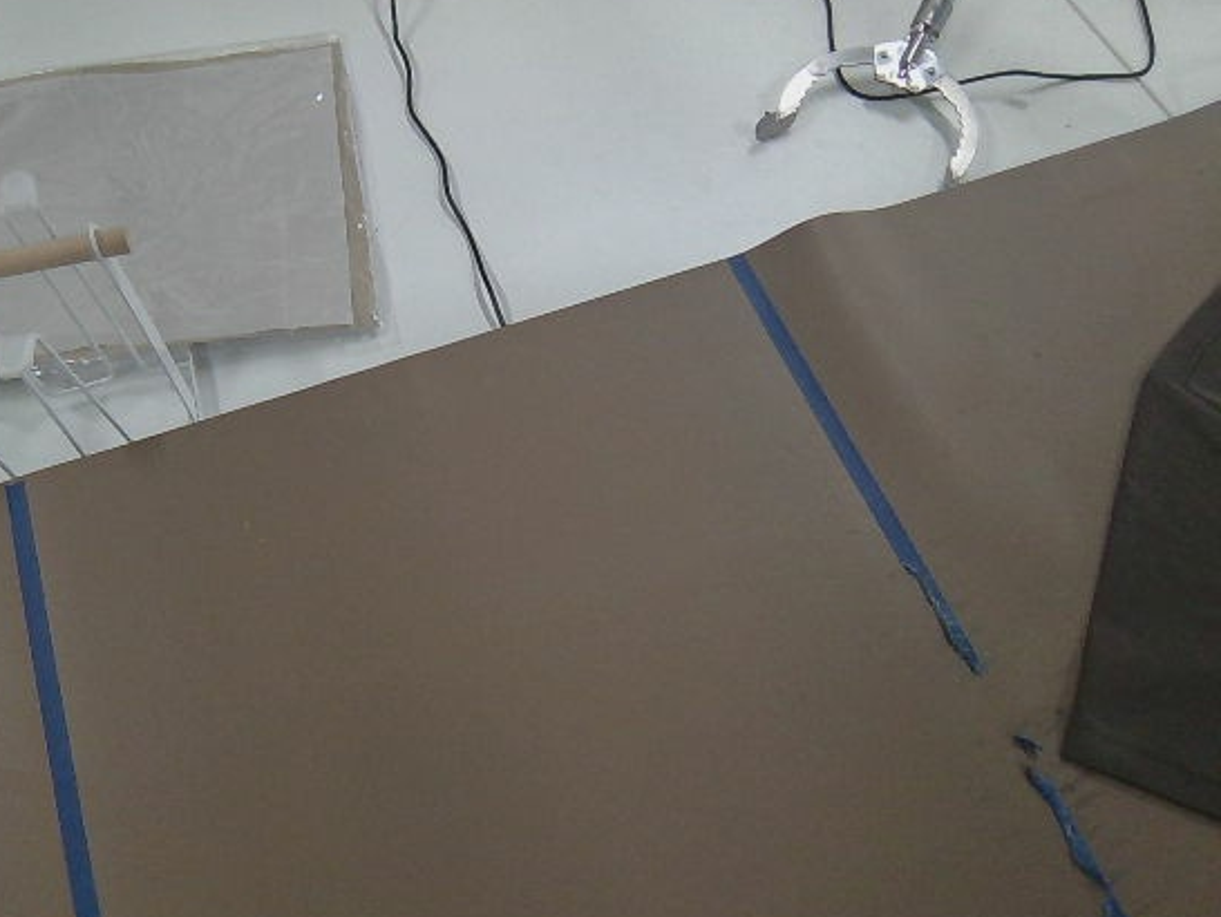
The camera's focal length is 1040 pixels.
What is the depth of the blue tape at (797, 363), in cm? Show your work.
Real span ≈ 25.2 cm
Opposite edges: (735, 259), (977, 672)
Span in the image = √((977 − 735)² + (672 − 259)²) = 479 px
Depth = focal length × real span / span in the image = 1040 × 25.2 / 479 = 54.7 cm
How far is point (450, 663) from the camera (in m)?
0.49
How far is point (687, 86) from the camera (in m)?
0.78
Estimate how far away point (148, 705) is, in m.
0.48
